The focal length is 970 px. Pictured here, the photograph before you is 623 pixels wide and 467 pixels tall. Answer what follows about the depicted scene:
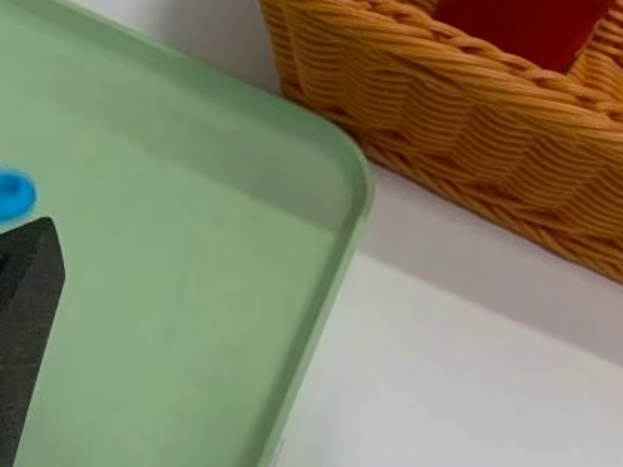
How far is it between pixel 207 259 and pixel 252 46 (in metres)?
0.117

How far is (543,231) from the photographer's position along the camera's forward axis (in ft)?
1.219

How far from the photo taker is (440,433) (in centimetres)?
31.0

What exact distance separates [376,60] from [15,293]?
0.227 meters

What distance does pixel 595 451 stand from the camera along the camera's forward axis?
0.322 meters

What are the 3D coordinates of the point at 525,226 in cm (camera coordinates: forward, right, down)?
(37.2, 8.3, -0.2)

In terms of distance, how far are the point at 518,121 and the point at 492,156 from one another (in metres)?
0.035

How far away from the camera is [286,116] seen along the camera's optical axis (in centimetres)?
36.9

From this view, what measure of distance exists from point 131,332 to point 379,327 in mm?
85

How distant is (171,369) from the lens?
0.296 m

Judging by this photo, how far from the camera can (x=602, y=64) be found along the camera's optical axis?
0.450 meters

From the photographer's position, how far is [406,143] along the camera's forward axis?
36.3cm

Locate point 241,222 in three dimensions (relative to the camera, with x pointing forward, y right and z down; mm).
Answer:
(341, -24, -3)

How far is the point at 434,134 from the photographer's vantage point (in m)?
0.347

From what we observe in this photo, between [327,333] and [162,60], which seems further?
[162,60]

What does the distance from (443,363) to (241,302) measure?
7.2 centimetres

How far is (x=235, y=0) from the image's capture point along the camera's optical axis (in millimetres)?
421

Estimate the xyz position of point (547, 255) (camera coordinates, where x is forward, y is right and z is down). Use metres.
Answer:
(0.377, 0.093, 0.009)

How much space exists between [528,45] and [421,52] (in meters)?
0.068
